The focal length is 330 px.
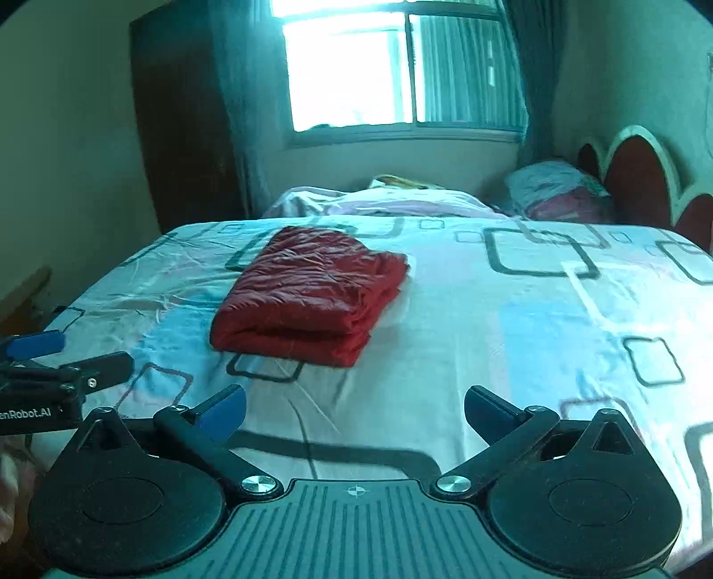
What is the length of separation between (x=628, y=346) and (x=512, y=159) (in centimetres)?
188.3

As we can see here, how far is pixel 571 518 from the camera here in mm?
42

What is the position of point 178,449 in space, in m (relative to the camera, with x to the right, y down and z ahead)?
(-0.047, 0.036, 0.072)

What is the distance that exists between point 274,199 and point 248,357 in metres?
1.882

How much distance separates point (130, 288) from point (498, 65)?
7.428 feet

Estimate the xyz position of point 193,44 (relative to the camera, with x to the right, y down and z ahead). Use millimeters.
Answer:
(-1137, -1796, 1522)

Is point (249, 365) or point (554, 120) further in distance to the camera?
point (554, 120)

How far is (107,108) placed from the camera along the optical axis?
1.557 meters

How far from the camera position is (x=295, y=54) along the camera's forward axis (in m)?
1.702

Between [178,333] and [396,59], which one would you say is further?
[396,59]

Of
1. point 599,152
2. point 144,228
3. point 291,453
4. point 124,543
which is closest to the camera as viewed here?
point 124,543

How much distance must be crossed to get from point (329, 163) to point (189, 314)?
1774 millimetres

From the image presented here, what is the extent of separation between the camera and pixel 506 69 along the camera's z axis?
158.0 centimetres

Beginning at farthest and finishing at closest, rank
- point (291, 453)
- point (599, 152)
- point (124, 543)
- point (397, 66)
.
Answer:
1. point (397, 66)
2. point (599, 152)
3. point (291, 453)
4. point (124, 543)

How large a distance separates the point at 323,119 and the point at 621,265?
1.976m

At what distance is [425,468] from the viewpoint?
0.259 meters

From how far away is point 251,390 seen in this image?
0.349 metres

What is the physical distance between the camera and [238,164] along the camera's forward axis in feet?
6.310

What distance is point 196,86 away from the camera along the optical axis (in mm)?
1690

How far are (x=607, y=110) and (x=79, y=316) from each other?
7.996 feet

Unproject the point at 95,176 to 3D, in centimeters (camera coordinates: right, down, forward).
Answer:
(-182.4, -91.5, 163.1)

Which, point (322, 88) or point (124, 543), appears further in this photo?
point (322, 88)

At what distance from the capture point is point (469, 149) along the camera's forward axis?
1.852 m
